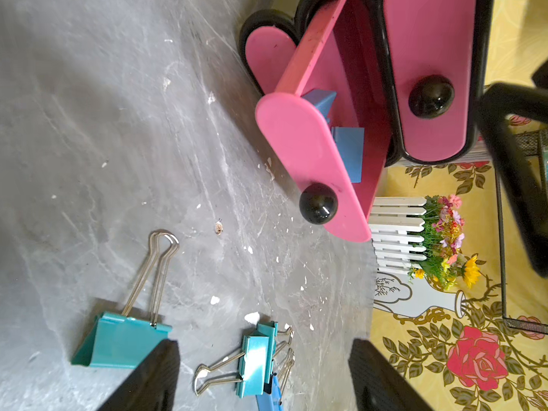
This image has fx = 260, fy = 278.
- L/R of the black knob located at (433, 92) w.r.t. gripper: right
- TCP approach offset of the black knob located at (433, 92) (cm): 14.9
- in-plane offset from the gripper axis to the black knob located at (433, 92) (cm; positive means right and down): 13.2, -7.4
